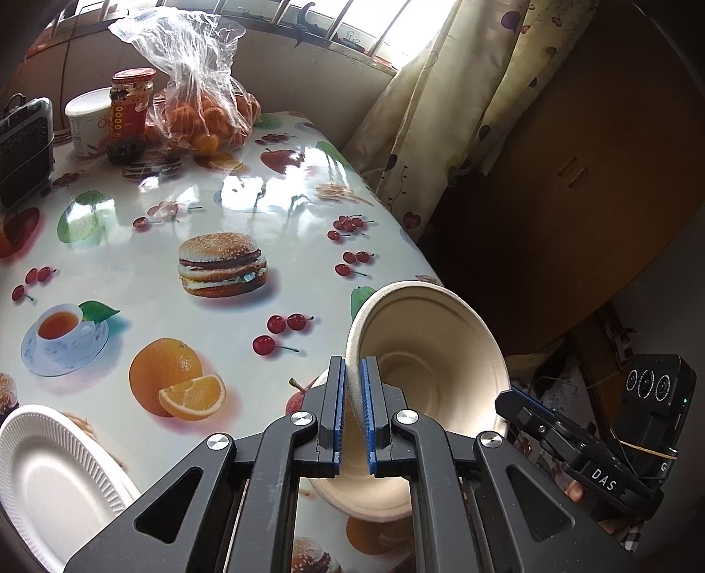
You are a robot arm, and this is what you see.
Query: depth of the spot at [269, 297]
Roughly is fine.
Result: 26 cm
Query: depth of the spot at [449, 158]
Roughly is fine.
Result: 52 cm
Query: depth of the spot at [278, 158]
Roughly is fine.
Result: 41 cm
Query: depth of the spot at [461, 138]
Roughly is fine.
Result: 49 cm
